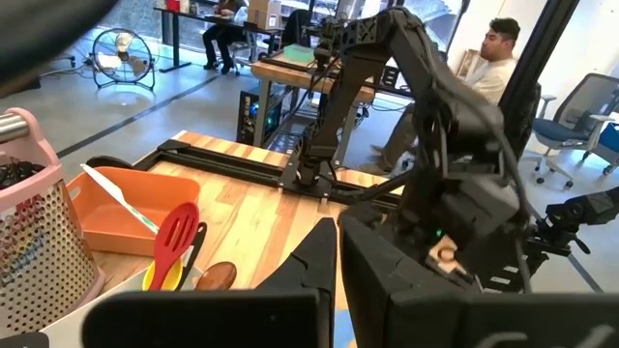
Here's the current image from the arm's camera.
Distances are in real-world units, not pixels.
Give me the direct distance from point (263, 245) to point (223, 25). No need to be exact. 414cm
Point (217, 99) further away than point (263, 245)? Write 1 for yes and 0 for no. 1
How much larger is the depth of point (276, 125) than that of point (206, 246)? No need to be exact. 218cm
